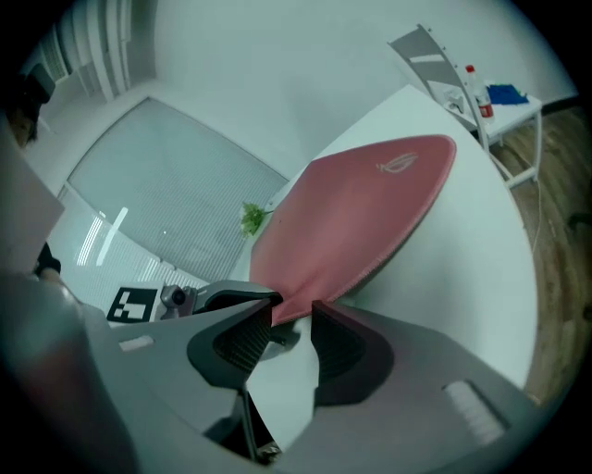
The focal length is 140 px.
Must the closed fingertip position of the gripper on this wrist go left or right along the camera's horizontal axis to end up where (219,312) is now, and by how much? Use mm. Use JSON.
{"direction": "left", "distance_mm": 40}

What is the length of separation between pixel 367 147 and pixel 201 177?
1060mm

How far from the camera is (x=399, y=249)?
98 millimetres

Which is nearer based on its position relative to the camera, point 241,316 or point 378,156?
point 241,316

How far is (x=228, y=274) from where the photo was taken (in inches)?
34.18

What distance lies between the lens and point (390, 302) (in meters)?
0.084

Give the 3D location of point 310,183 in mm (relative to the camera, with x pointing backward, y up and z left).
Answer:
(-338, 125, -38)

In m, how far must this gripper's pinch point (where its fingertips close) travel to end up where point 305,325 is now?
0.061

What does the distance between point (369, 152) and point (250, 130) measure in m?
1.102

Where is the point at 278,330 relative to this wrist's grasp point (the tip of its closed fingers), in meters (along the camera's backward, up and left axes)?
(-0.060, -0.078, 0.015)

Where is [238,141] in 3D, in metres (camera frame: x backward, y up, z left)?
(-1.006, 0.778, 0.478)

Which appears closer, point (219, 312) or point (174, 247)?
point (219, 312)

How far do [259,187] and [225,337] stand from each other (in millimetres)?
1140

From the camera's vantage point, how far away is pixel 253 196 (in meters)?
1.049

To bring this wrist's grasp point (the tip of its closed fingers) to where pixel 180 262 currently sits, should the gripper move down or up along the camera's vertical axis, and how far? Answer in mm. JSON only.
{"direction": "down", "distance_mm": 126}

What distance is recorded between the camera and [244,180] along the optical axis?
3.366 ft

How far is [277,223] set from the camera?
0.400 meters

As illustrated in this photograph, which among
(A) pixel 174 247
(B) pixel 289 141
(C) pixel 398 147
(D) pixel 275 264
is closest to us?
(C) pixel 398 147

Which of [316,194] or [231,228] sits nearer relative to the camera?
[316,194]

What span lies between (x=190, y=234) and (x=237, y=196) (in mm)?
423

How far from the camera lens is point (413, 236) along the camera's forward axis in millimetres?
92

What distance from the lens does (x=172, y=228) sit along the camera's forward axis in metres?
0.724

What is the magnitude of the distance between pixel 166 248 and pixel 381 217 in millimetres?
1052

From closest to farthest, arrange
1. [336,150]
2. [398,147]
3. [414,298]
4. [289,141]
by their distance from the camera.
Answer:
[414,298] → [398,147] → [336,150] → [289,141]

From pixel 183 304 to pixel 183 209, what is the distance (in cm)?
91.3

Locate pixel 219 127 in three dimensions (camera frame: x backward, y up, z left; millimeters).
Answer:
(-914, 882, 625)

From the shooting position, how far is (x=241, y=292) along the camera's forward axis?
0.162m
